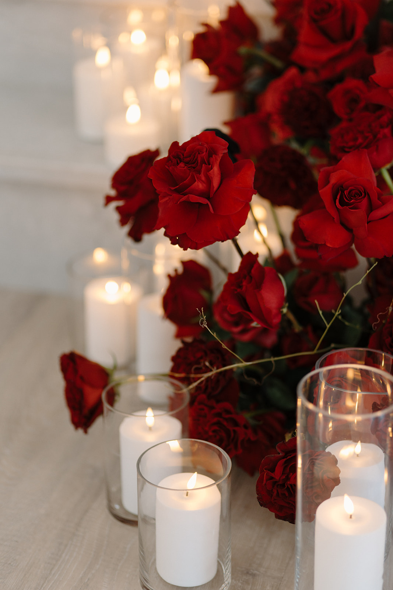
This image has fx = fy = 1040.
<question>Before I pick it up, is the white pillar candle located at (187,530) wider than 47 mm?</question>
<answer>Yes</answer>
<question>Wider than 200 mm? I mean the clear glass candle holder located at (138,432).</question>
<answer>No</answer>
<question>Given the clear glass candle holder located at (138,432) and the glass rim located at (185,489), return the one farther from the camera.</question>
<answer>The clear glass candle holder</answer>
<question>What's the span of the glass rim located at (185,489) along its longest direction?</question>
<answer>95 mm</answer>
<question>need distance the glass rim located at (185,489) to the white pillar candle located at (187,530)</question>
<answer>49 mm</answer>
<question>Camera distance of the white pillar candle located at (187,530)?</question>
<answer>1036 mm</answer>
<question>Which one's longer overall, the white pillar candle located at (187,530) or the clear glass candle holder located at (138,432)?</question>
<answer>The clear glass candle holder</answer>
